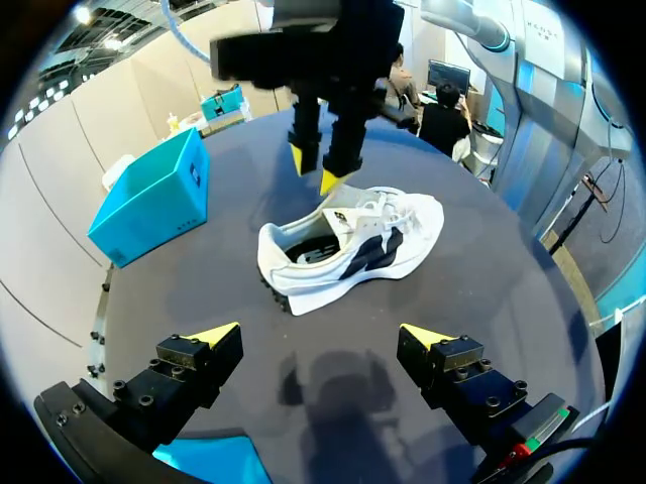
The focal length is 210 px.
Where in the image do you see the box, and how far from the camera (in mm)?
[151,200], 313 mm

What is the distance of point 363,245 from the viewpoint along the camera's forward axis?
0.229 metres

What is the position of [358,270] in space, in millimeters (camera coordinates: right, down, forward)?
(45, 28, 252)

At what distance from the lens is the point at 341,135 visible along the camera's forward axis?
0.483ft

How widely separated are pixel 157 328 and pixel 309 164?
1.178 ft

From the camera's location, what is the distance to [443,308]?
0.254 m

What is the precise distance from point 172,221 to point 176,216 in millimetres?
16

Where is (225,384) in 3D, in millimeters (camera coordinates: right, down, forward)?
(-127, 183, 219)

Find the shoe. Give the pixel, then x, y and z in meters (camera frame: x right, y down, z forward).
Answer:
(353, 247), at (0.034, 0.001, 0.222)

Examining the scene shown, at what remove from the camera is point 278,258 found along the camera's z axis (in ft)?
0.692

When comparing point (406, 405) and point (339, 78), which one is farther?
point (406, 405)

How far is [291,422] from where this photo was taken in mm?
187

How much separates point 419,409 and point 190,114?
2730 mm

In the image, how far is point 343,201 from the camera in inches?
10.10

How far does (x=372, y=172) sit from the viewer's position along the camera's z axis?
17.84 inches

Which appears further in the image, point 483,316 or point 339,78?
point 483,316

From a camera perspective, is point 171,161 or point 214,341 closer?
point 214,341

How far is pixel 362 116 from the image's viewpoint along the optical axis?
122 millimetres

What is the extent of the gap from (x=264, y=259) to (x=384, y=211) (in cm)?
14.6
